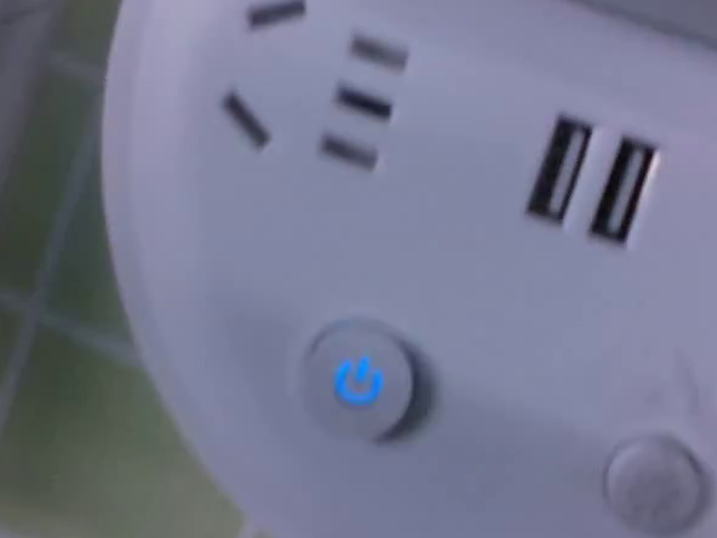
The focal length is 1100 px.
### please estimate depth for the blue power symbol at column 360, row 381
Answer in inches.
5.8 inches

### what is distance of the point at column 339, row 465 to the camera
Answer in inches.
6.0 inches

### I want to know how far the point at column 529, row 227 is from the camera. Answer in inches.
5.7 inches

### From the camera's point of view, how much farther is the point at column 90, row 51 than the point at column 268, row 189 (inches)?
1.2 inches

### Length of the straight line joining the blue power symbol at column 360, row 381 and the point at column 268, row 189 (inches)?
1.1 inches

